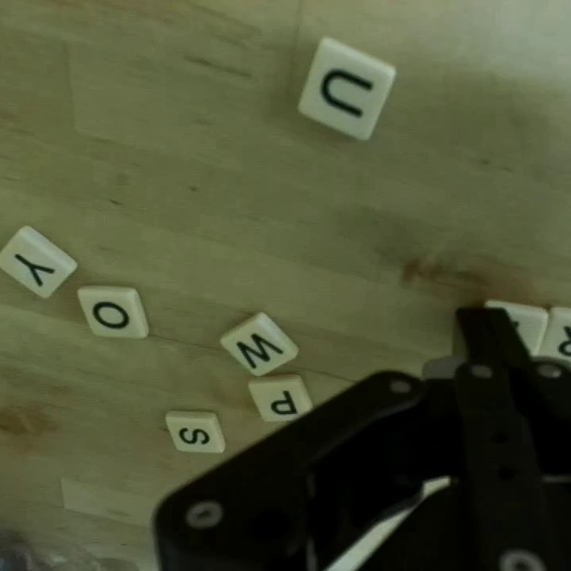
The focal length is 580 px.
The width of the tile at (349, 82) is 2 cm.
